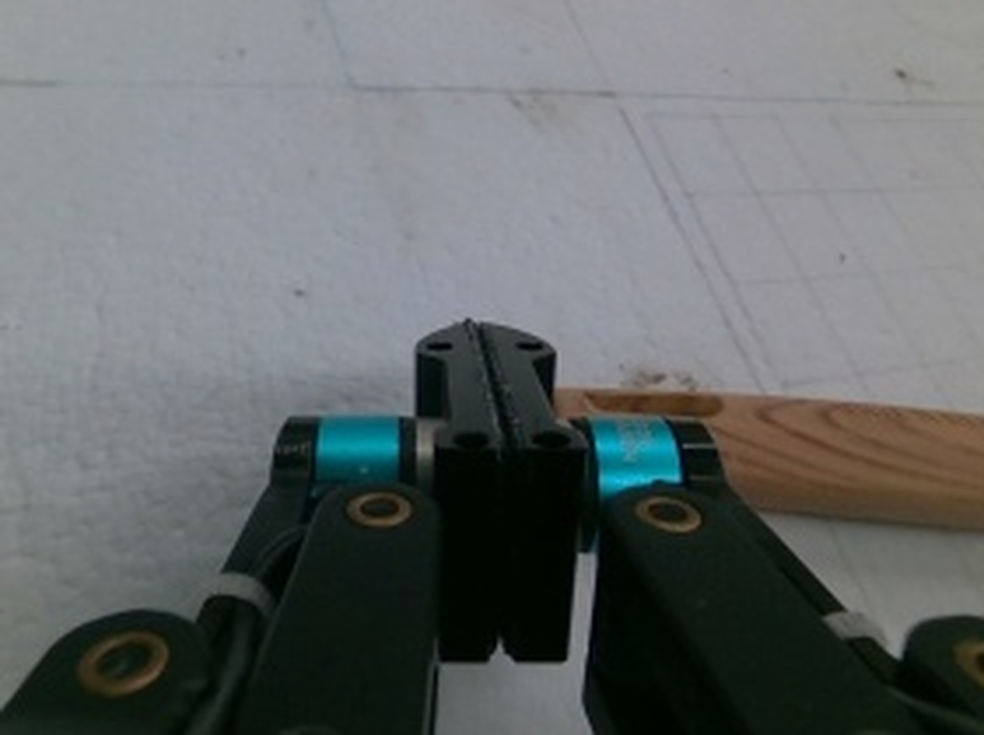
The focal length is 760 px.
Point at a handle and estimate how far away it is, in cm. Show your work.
Position in the image: (887, 460)
Edge pixels: (847, 515), (858, 404)
Size in the image = √((858 - 847)² + (515 - 404)²) = 112 px
Real size ≈ 1.8 cm
Depth = focal length × real size / size in the image = 760 × 1.8 / 112 = 12.2 cm
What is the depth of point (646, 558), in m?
0.059
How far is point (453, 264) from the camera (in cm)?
13.9
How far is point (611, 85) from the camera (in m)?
0.180
